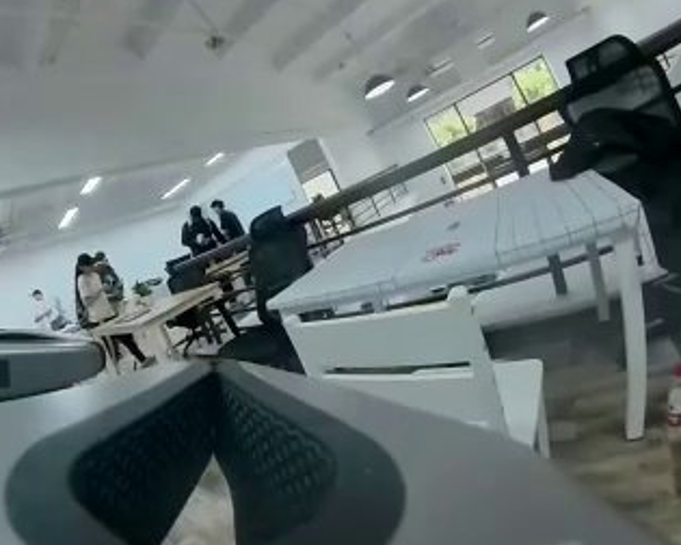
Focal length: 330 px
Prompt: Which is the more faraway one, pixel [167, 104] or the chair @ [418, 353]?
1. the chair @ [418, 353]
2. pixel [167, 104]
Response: 2.

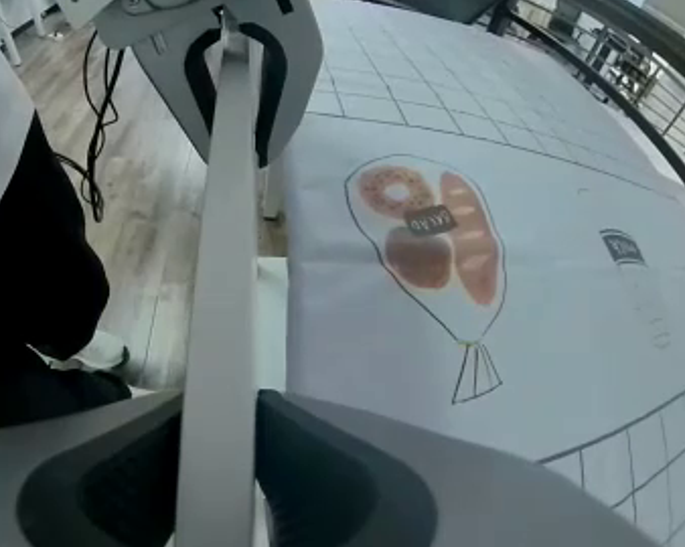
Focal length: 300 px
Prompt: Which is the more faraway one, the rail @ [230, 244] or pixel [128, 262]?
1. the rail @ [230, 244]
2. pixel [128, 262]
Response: 2.

